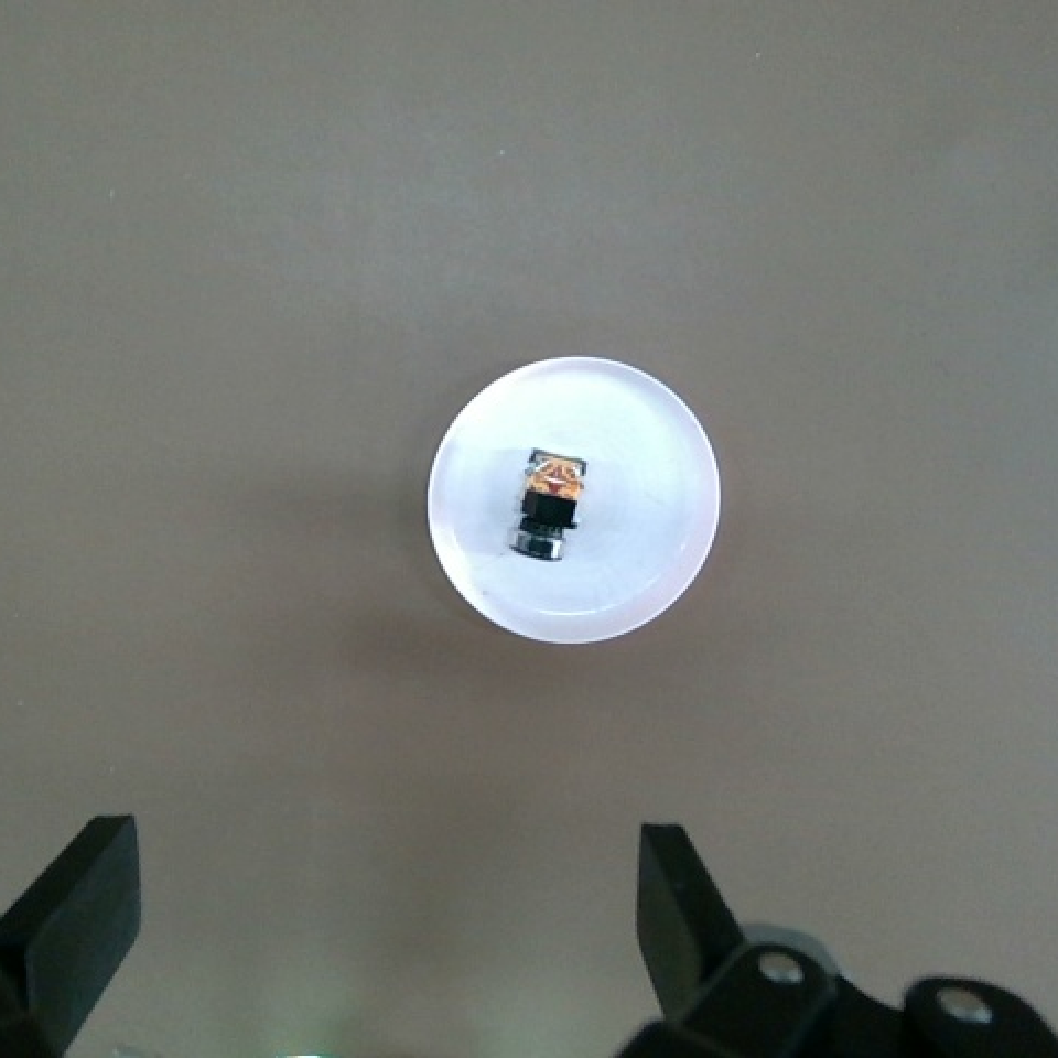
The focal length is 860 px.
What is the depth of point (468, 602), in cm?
58.0
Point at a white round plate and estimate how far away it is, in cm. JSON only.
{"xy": [651, 501], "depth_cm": 55.9}
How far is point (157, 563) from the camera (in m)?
0.577
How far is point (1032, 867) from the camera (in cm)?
61.3
